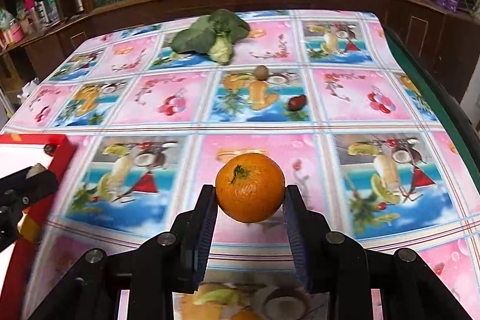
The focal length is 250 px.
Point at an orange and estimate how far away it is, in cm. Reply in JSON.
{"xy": [250, 188], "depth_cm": 10.8}
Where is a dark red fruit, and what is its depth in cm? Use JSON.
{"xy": [297, 102], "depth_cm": 30.3}
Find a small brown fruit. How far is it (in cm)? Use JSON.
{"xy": [262, 71], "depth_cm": 35.6}
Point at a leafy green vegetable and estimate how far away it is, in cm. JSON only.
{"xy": [211, 34], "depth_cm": 39.0}
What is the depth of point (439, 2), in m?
0.907
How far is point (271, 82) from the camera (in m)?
0.362
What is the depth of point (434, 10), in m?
0.906
